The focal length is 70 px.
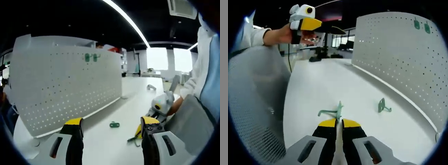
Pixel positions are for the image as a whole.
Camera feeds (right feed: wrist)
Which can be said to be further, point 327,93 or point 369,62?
point 369,62

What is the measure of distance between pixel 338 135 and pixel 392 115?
0.140m

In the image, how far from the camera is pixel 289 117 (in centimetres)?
10.9

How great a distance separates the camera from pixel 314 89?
0.202 meters

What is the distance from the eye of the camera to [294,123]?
101 mm

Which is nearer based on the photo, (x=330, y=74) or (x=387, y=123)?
(x=387, y=123)

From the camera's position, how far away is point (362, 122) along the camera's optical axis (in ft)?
0.406

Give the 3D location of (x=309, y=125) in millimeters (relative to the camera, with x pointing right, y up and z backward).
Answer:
(-51, -71, -106)

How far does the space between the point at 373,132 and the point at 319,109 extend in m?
0.117

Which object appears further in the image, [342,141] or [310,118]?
[310,118]

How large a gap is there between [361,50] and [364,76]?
17.1 cm

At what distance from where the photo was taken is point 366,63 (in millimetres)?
384

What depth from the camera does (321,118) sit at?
0.409ft

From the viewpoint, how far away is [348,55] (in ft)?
7.465

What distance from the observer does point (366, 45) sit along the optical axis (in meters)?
0.352

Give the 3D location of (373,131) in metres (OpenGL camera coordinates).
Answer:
(0.064, -0.086, -0.104)

